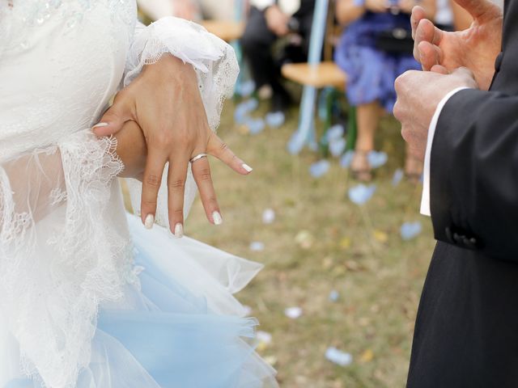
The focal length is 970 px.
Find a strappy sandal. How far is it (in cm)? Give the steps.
Position in the image: (361, 166)
Edge pixels: (359, 149), (363, 181)
Size in pixels = √((363 − 359)² + (181 − 149)²) = 32 px
True size ≈ 13.4 cm
Distance from the camera = focal length × true size ÷ size in pixels = 970 × 13.4 ÷ 32 = 406.2 cm
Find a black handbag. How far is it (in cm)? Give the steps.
Position in the image: (395, 41)
Edge pixels: (375, 40), (413, 42)
Size in pixels = √((413 − 375)² + (42 − 40)²) = 38 px
True size ≈ 15.0 cm
Distance from the camera = focal length × true size ÷ size in pixels = 970 × 15.0 ÷ 38 = 382.9 cm
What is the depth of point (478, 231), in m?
1.673
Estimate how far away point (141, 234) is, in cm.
225.4
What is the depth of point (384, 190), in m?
3.978
